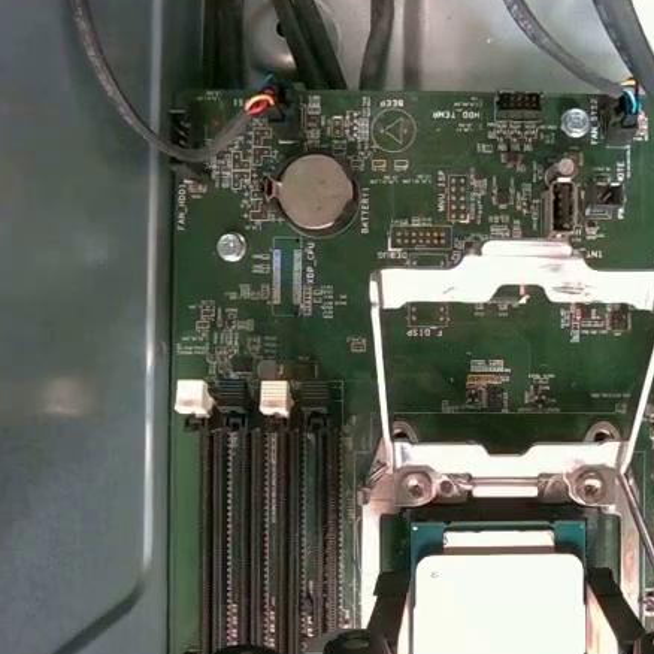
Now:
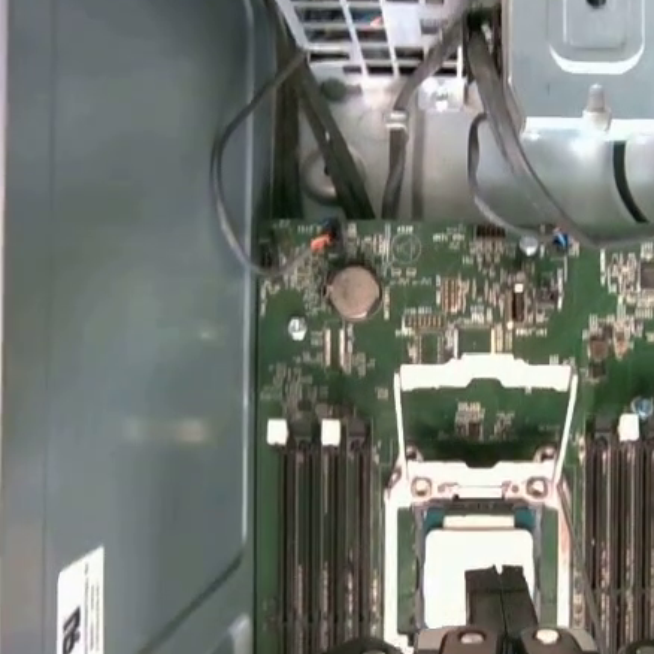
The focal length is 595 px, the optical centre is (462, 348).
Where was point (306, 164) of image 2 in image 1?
[253, 22]
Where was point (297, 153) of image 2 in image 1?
[239, 3]
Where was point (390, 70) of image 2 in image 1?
out of view
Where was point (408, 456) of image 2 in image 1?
[395, 435]
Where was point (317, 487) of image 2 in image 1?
[259, 485]
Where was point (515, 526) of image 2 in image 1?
[556, 546]
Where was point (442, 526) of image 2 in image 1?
[443, 547]
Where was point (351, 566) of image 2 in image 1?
[311, 604]
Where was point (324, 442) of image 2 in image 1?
[266, 413]
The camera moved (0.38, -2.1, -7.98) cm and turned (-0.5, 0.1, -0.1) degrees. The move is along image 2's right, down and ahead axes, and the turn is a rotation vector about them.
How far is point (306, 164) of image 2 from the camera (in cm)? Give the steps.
In image 1: (253, 22)
Lens distortion: small
With the camera's turn undone = (253, 22) rotated by (0.5, -0.1, 0.1) degrees = (251, 15)
Shift in y = 15 - 164 = -149 px
Pixels from centre = 15 - 348 = -333 px
Depth = (focal length * move down - pixels from centre * move ahead) / shift = (595 * (-2.1) - (-333) * (-7.98)) / (-149) = (-1249.5 - 2657.34) / (-149) = -3906.84 / (-149) = 26.2 cm
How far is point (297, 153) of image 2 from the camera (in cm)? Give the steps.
In image 1: (239, 3)
Lens distortion: small
With the camera's turn undone = (239, 3) rotated by (0.5, -0.1, 0.1) degrees = (237, -5)
Shift in y = -5 - 153 = -158 px
Pixels from centre = -5 - 348 = -353 px
Depth = (focal length * move down - pixels from centre * move ahead) / shift = (595 * (-2.1) - (-353) * (-7.98)) / (-158) = (-1249.5 - 2816.94) / (-158) = -4066.44 / (-158) = 25.7 cm
